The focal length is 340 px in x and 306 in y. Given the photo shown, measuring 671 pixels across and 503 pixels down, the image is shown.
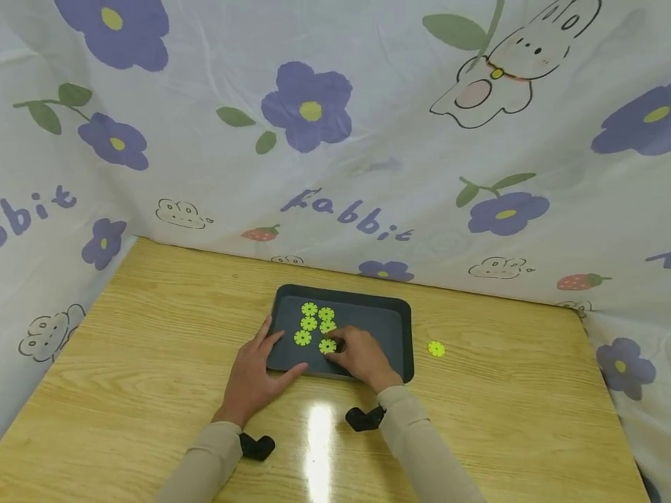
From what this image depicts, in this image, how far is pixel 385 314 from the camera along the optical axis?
2.365 feet

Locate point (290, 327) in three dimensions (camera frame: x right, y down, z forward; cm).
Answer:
(-8.6, 16.2, 65.5)

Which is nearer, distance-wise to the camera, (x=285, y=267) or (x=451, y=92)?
(x=451, y=92)

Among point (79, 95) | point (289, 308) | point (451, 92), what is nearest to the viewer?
point (451, 92)

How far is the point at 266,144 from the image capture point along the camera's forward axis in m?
0.466

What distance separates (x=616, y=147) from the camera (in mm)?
420

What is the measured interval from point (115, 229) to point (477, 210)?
0.677m

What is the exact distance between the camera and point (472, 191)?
486 millimetres

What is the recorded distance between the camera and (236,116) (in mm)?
436

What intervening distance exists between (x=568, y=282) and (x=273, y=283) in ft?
1.888

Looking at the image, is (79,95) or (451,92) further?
(79,95)

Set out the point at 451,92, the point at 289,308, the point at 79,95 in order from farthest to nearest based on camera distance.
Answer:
1. the point at 289,308
2. the point at 79,95
3. the point at 451,92

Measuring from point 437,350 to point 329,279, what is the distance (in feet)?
0.867

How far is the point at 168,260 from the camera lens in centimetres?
72.6

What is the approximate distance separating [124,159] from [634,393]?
95.6 centimetres

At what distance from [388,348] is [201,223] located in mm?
446

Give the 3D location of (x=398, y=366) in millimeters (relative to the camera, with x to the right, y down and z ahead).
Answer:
(115, 232, 629)

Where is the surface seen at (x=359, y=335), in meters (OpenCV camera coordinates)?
(0.039, 0.153, 0.563)

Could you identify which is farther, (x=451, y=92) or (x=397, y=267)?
(x=397, y=267)

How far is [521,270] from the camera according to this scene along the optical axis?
0.657 m

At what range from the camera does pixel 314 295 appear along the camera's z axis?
704 mm

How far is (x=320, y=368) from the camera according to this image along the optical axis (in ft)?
2.002

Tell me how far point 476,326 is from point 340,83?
58.2cm
